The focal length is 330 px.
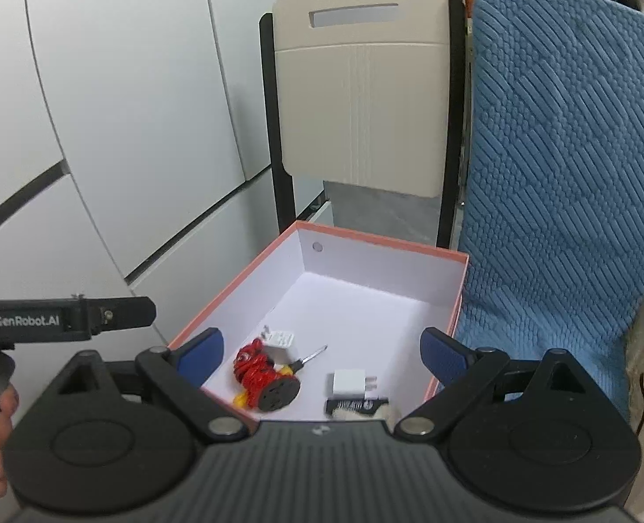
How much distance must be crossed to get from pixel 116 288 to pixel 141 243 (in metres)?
0.091

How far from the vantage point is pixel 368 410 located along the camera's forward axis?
1.250 feet

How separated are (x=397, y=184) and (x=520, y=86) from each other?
24.8 centimetres

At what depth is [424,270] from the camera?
50.0cm

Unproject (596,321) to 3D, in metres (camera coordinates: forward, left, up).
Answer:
(0.396, -0.459, -0.103)

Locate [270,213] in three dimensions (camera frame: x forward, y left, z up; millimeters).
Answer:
(838, 135, 126)

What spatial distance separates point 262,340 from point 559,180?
1.550 feet

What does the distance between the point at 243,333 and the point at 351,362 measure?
0.588 ft

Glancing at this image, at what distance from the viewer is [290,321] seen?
549mm

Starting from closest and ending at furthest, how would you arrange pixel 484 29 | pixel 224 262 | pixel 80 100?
pixel 484 29 < pixel 80 100 < pixel 224 262

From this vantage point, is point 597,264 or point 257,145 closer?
point 597,264

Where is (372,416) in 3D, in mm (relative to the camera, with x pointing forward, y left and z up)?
(367, -62, -191)

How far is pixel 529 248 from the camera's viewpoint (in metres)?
0.416

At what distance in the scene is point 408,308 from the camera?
1.767 ft

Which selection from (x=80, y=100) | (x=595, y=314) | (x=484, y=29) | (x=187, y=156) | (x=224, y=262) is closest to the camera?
(x=484, y=29)

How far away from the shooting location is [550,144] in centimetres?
32.9

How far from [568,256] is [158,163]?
68.8cm

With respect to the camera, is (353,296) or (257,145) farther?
(257,145)

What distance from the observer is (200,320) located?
42.0 cm

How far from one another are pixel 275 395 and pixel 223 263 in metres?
0.403

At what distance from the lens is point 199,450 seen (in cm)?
5.1

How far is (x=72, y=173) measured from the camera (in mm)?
361

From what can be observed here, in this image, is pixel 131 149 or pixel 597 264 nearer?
pixel 597 264
